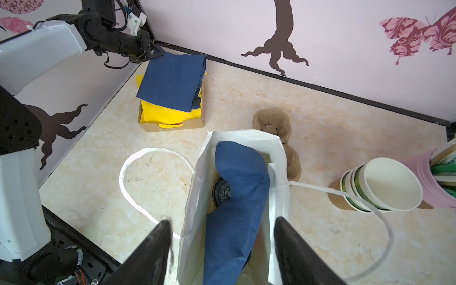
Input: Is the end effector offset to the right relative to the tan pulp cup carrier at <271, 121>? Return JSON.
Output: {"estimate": false}
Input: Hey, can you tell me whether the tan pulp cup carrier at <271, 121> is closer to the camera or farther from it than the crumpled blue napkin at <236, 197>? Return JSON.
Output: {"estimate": "farther"}
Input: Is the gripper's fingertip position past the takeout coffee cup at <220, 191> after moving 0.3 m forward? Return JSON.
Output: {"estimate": true}
